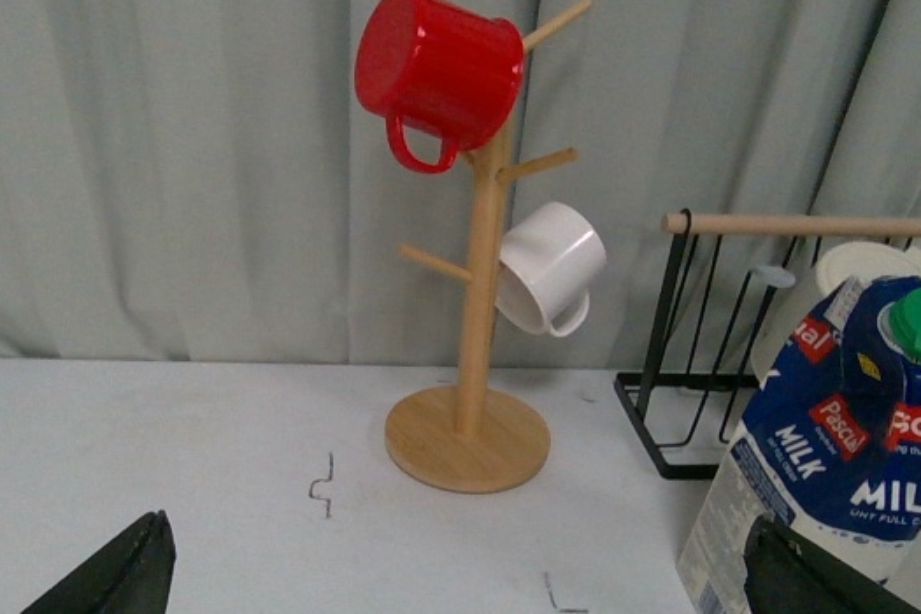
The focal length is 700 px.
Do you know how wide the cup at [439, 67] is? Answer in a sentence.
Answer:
The estimated width of the cup at [439, 67] is 8.9 cm.
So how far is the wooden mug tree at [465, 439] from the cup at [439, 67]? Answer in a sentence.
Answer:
The wooden mug tree at [465, 439] and the cup at [439, 67] are 26.7 cm apart.
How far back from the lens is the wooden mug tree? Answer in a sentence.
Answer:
The wooden mug tree has a depth from the camera of 52.1 cm.
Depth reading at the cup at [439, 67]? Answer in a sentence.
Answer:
The range from the camera to the cup at [439, 67] is 35.1 cm.
